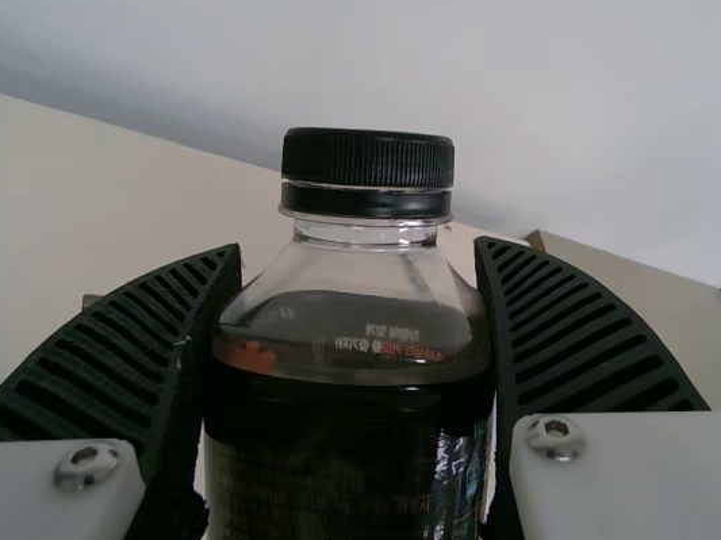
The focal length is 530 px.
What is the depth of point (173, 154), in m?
0.564
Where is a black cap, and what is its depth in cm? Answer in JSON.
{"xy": [345, 172], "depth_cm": 10.1}
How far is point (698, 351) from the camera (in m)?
1.050
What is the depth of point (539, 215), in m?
0.870
